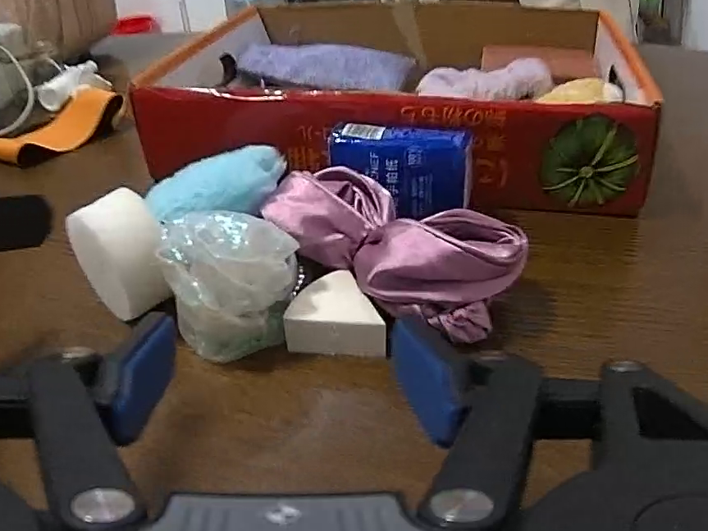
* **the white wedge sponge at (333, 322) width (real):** 0.041 metres
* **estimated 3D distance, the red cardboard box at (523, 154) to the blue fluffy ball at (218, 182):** 0.167 metres
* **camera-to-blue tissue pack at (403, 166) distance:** 0.317 metres
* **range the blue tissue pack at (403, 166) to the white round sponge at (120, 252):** 0.150 metres
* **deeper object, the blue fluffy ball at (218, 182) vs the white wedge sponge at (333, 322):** the blue fluffy ball
